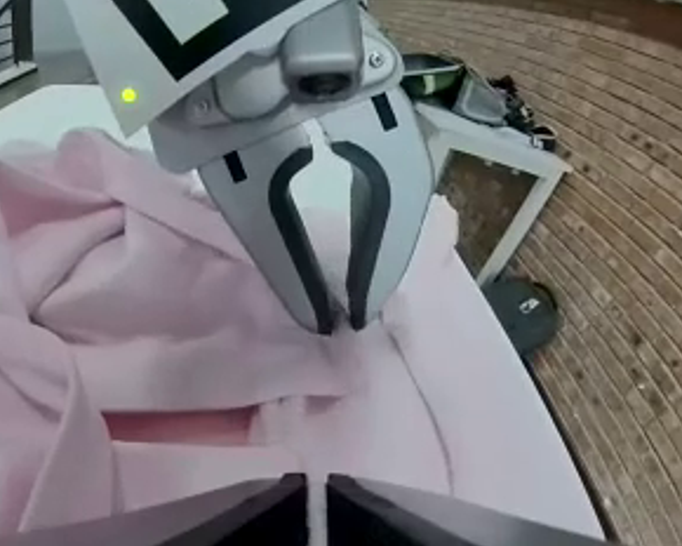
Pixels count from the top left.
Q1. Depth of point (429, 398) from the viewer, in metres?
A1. 0.187m

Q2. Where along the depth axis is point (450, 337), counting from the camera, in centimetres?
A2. 23.0cm

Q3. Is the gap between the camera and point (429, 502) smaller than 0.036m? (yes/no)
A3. No

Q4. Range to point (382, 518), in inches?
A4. 3.1in

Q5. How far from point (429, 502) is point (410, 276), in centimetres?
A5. 19.4cm

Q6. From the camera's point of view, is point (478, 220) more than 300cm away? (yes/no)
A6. No

